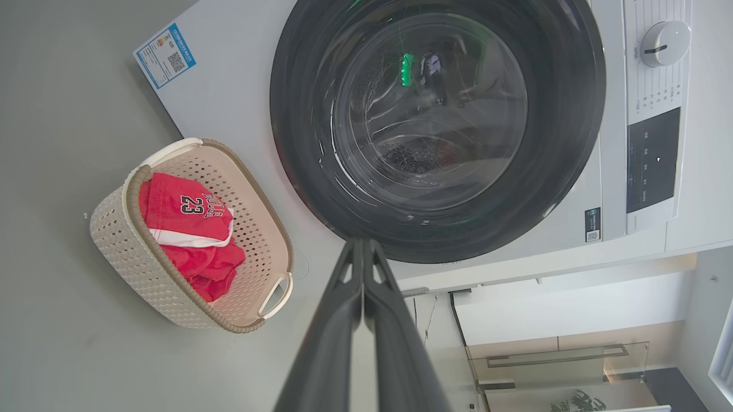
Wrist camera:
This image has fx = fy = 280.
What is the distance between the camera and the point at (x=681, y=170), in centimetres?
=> 42.2 centimetres.
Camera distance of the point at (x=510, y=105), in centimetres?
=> 41.0 centimetres.
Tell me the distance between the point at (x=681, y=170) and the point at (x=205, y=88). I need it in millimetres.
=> 789 millimetres.
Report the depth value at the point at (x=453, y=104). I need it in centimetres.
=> 43.8 centimetres.
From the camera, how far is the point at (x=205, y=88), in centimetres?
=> 46.5 centimetres.
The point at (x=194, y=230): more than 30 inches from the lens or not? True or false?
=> False.
